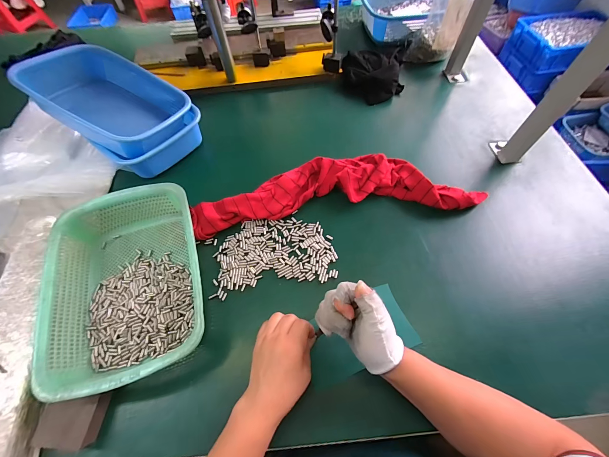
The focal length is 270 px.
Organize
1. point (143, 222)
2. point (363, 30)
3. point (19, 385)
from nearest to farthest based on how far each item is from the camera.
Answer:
point (19, 385) → point (143, 222) → point (363, 30)

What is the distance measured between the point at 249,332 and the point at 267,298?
59mm

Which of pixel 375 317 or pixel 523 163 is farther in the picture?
pixel 523 163

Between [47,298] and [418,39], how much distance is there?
0.96m

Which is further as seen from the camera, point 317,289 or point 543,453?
point 317,289

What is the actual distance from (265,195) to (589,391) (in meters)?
0.57

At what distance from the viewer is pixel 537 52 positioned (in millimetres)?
1149

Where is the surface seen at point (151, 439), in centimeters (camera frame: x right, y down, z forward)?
(-20.2, 27.9, 35.2)

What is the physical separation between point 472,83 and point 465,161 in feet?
0.88

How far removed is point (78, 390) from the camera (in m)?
0.33

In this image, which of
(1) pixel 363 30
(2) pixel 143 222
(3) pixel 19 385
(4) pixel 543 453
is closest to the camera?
(4) pixel 543 453

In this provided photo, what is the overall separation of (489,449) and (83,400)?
0.50 meters

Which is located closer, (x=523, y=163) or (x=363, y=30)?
(x=523, y=163)

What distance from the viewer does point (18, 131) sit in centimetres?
64.1

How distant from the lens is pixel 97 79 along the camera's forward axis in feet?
2.05

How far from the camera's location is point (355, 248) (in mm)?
488

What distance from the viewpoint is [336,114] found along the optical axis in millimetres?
753

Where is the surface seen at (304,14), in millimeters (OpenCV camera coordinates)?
(1, -686, 852)

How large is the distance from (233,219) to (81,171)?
0.41m

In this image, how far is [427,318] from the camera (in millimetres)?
422

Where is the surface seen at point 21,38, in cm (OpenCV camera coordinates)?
(-86.1, -57.8, 81.0)

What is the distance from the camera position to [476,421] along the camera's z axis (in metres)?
0.30

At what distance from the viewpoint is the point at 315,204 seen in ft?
1.76
